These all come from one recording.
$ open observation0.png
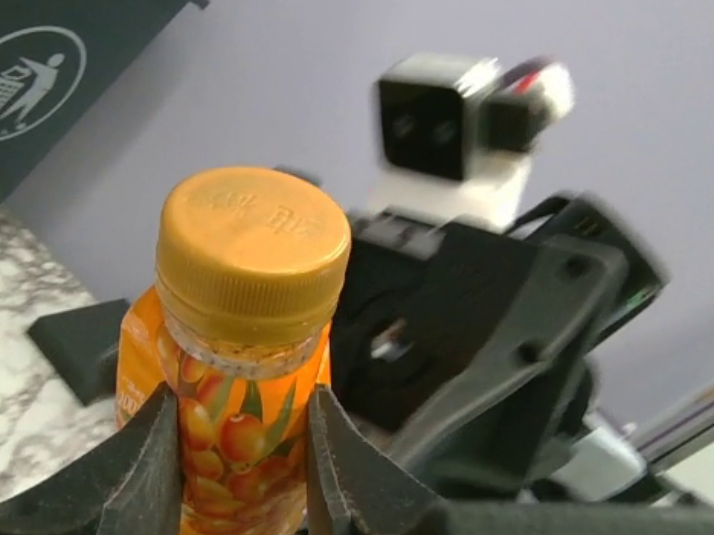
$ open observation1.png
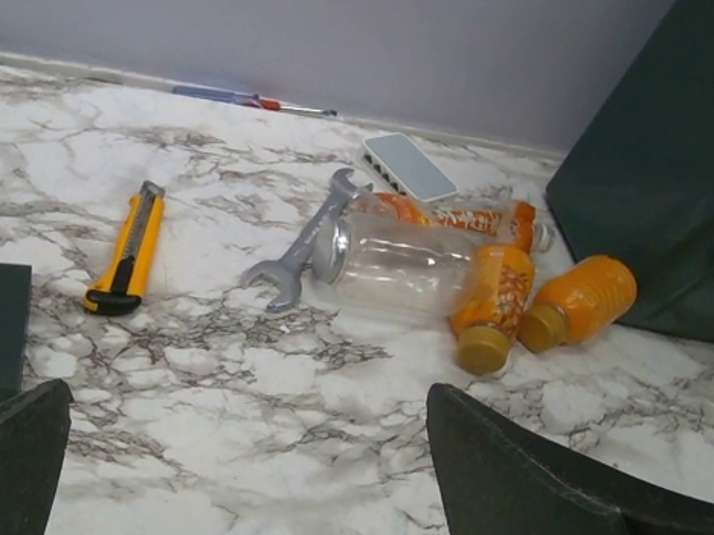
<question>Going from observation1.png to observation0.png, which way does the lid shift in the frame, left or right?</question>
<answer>left</answer>
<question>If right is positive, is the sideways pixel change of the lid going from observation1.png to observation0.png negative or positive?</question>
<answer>negative</answer>
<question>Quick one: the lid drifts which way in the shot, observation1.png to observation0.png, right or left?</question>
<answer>left</answer>
